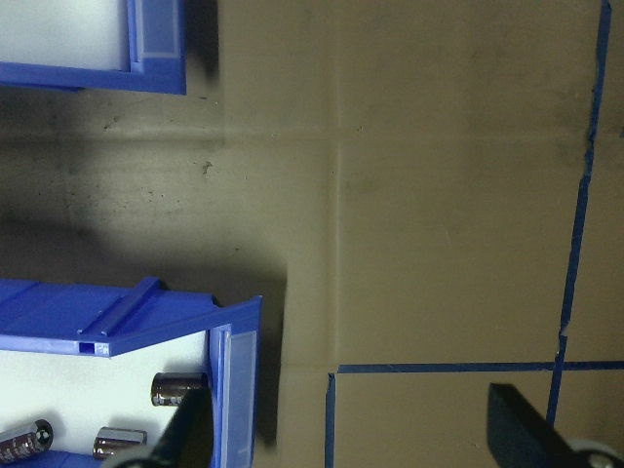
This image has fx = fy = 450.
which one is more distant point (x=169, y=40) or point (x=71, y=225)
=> Point (x=71, y=225) is further away.
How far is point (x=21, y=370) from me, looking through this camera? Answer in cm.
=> Roughly 44.3cm.
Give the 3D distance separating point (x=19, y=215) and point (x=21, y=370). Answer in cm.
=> Estimated: 15.3cm.
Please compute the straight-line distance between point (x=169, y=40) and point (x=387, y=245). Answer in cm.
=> It comes to 25.9cm.
